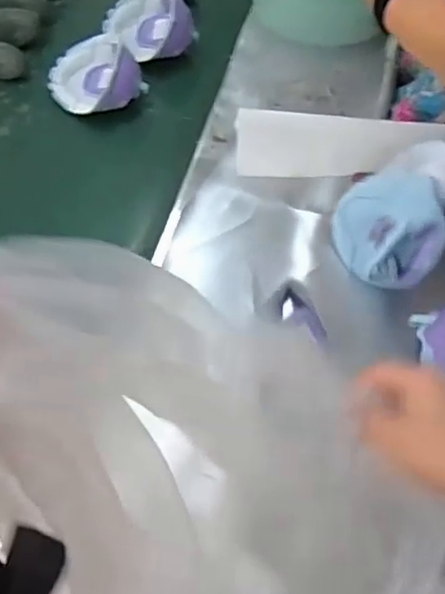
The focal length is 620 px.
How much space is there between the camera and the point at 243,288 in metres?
0.75

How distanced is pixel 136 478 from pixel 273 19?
87.0cm

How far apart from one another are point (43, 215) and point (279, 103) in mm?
387

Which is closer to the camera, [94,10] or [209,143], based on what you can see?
[209,143]

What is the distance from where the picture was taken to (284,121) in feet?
2.81

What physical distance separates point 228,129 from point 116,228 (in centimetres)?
21.9

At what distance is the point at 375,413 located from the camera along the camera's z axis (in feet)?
1.37

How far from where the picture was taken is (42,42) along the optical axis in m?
1.00

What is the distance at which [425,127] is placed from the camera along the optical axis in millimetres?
837

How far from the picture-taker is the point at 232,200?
82.9 centimetres

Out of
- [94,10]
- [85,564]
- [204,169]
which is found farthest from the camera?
[94,10]

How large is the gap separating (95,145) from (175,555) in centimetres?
67.0

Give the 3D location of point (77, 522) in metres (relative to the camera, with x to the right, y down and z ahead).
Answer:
(-0.076, 0.116, 0.318)

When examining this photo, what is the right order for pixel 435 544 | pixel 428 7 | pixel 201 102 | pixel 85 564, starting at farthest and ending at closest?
pixel 201 102, pixel 428 7, pixel 435 544, pixel 85 564

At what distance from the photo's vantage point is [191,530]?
1.178 ft

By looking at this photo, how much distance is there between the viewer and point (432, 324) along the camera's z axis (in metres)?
0.68

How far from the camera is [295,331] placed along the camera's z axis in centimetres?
62.6

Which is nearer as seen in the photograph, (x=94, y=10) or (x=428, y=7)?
(x=428, y=7)

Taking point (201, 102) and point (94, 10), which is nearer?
point (201, 102)

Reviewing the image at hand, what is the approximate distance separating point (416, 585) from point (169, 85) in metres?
0.79

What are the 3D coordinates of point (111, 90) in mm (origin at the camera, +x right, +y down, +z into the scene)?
(-163, -304, 880)

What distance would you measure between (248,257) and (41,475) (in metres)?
0.51

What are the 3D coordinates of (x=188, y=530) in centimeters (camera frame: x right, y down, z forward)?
(-2.0, 13.3, 35.9)
